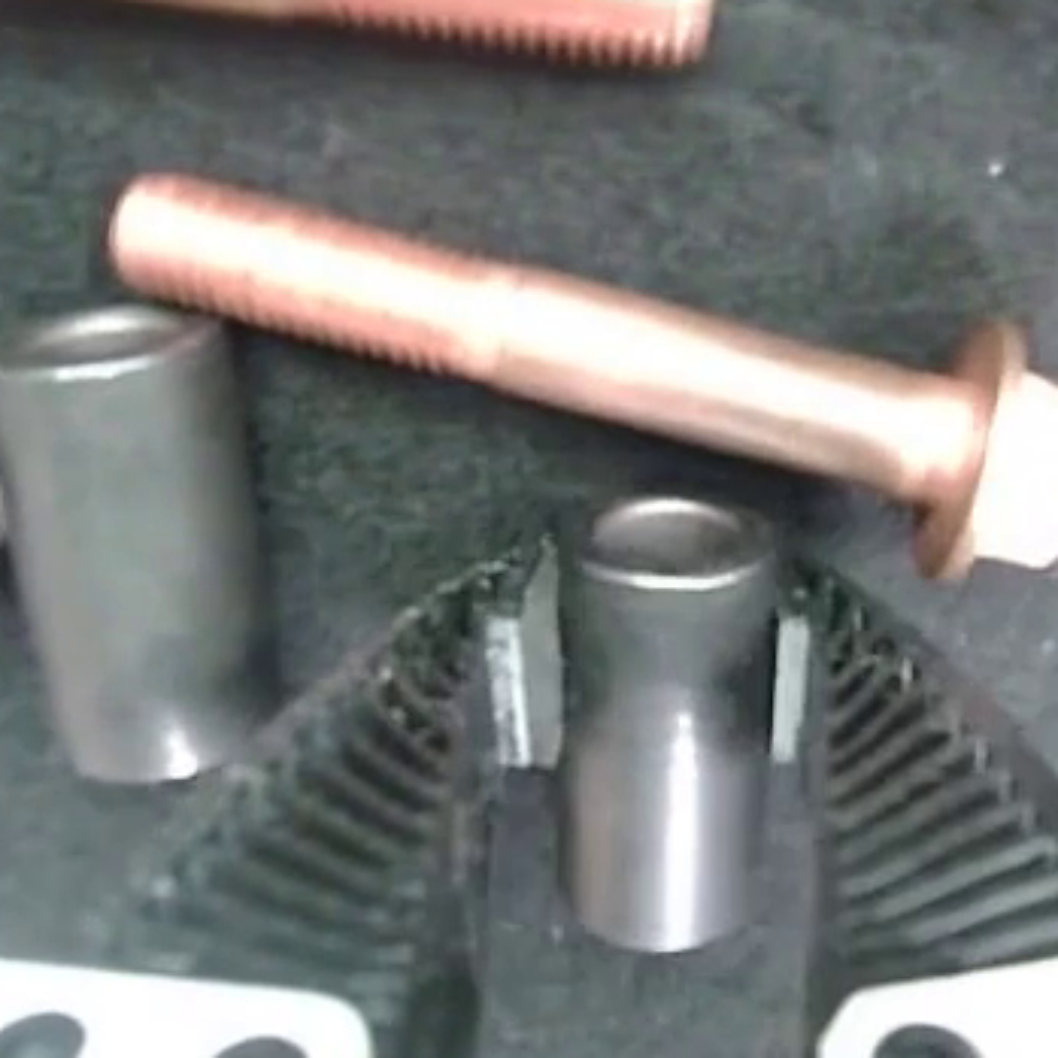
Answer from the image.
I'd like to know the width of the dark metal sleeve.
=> 1.8 cm
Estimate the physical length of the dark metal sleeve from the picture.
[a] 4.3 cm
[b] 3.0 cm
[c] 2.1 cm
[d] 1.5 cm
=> a
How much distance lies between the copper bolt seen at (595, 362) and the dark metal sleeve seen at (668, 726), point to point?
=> 3.3 cm
